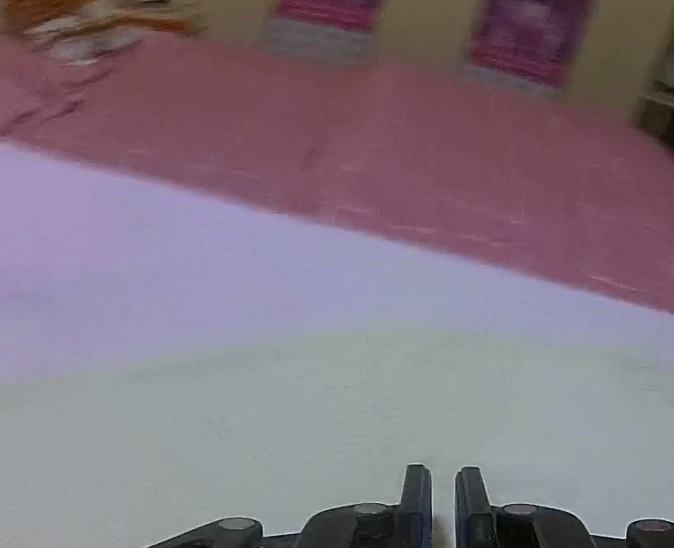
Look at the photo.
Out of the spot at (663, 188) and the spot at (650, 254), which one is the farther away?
The spot at (663, 188).
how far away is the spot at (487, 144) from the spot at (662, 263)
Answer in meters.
Roughly 0.46 m.
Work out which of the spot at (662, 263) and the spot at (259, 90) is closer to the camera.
The spot at (662, 263).
